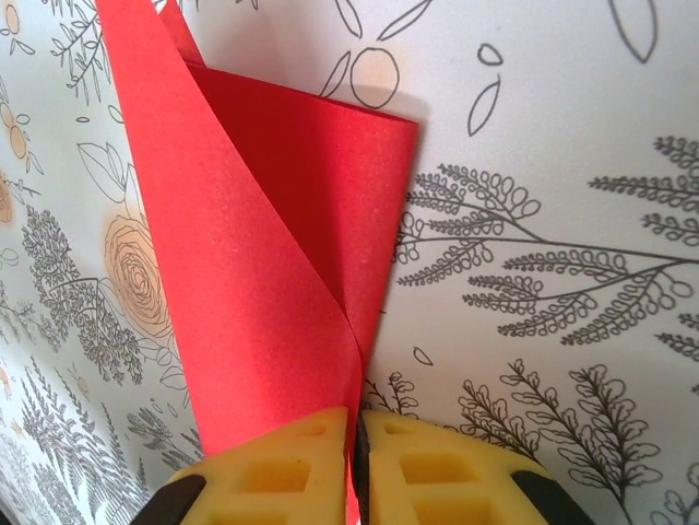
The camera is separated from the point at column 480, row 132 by 6.2 cm.
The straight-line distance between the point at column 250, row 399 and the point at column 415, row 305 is 5.1 cm.
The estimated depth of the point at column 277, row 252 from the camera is 8.6 cm.
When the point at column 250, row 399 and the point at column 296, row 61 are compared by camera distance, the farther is the point at column 250, row 399.
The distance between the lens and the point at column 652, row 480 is 6.1 cm.
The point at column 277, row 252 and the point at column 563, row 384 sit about 5.6 cm from each other.
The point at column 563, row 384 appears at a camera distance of 6.5 cm.
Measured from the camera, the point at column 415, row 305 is 7.6 cm away.
